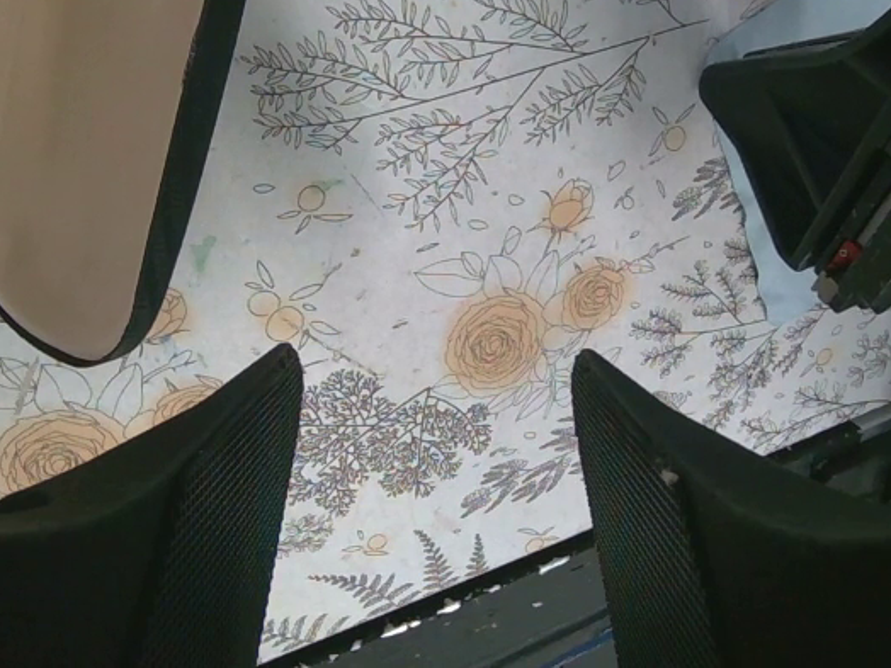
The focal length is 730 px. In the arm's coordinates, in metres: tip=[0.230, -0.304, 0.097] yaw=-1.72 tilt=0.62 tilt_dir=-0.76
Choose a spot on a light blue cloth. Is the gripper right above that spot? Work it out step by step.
Light blue cloth: at (839, 4)
Where the gripper would land: (329, 227)
Offset right in the picture ≈ 0.193 m
Offset up in the picture ≈ 0.065 m
Picture right, in the arm's axes = (cos(yaw), sin(yaw)) = (cos(-1.72), sin(-1.72)) = (-0.149, -0.989)
Picture up, in the arm's axes = (-sin(yaw), cos(yaw)) = (0.989, -0.149)
Move = offset right × picture right + offset up × picture up = 0.193 × (-0.149, -0.989) + 0.065 × (0.989, -0.149) = (0.036, -0.201) m
New position = tip + move = (0.230, -0.304) + (0.036, -0.201) = (0.266, -0.505) m
Distance to move = √(0.036² + (-0.201)²) = 0.204 m
Lined up (within 0.02 m)? 0.204 ≥ 0.02, so no
